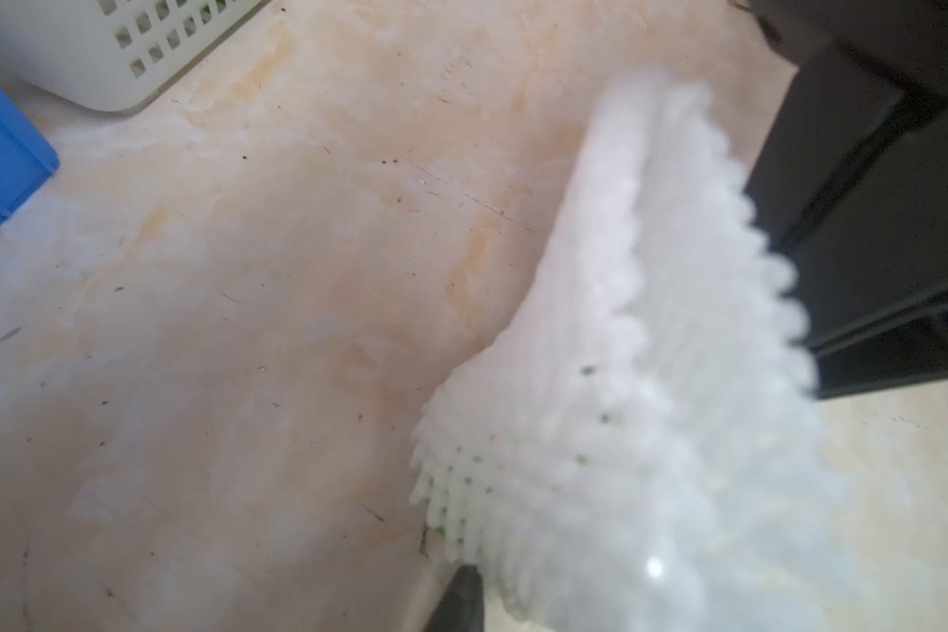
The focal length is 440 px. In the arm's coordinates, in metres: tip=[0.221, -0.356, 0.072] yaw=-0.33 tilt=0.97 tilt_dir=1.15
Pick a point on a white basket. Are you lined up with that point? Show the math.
White basket: pixel (94, 18)
Where the gripper would land if it went straight down: (510, 589)
Gap right in the picture ≈ -0.163 m
Gap up in the picture ≈ 0.174 m
Picture right, in the arm's axes = (cos(yaw), sin(yaw)) = (cos(-0.33), sin(-0.33)) = (0.946, -0.324)
Picture up, in the arm's axes = (-sin(yaw), cos(yaw)) = (0.324, 0.946)
Move = gap right × picture right + gap up × picture up = -0.163 × (0.946, -0.324) + 0.174 × (0.324, 0.946) = (-0.098, 0.217) m
New position = tip + move = (0.221, -0.356) + (-0.098, 0.217) = (0.123, -0.139) m
Distance to move = √((-0.098)² + 0.217²) = 0.238 m
Lined up (within 0.02 m)? 0.238 ≥ 0.02, so no
